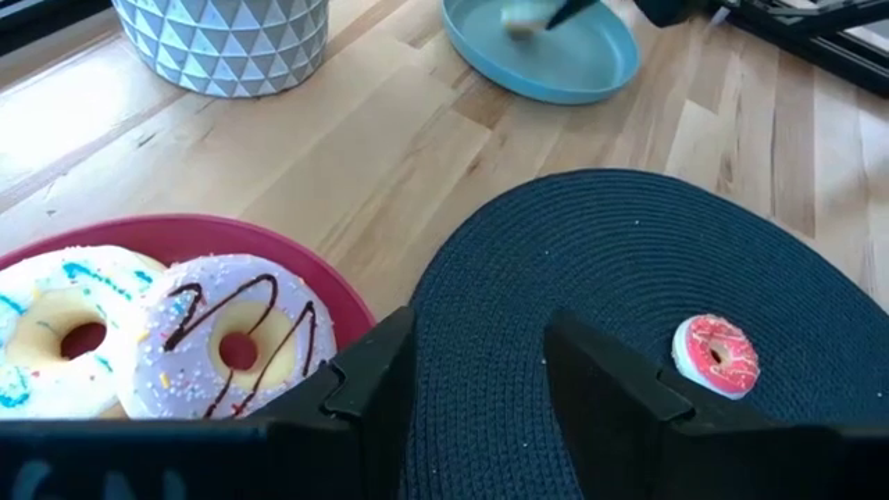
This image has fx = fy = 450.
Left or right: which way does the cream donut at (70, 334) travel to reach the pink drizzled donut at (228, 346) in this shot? right
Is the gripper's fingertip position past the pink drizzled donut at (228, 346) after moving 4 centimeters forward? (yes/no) No.
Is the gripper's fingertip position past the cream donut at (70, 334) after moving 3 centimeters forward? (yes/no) No.
